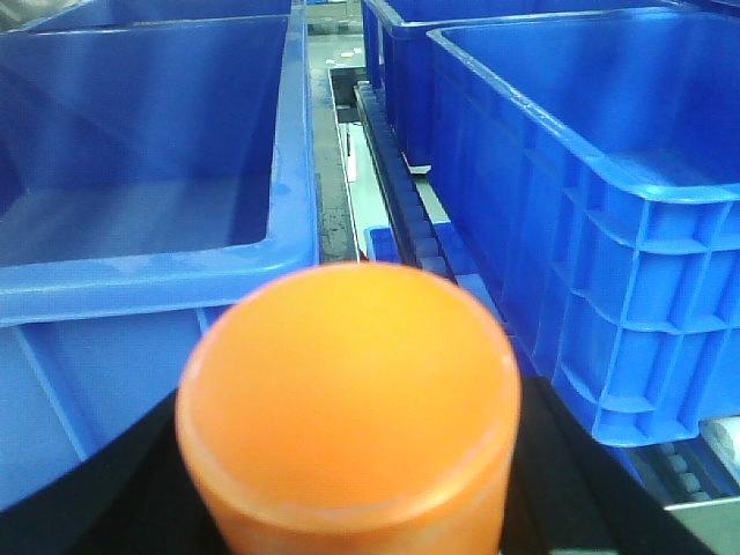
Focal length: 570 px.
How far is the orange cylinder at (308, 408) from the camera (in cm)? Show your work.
Physical span ~ 4.6 cm
Endpoints: (176, 408), (520, 408)
Span in pixels = 520 - 176 = 344 px
Depth = focal length * physical span / span in pixels = 570 * 4.6 / 344 = 7.6 cm
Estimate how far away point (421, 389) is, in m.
0.076
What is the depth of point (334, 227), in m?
0.508
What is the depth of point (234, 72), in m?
0.587
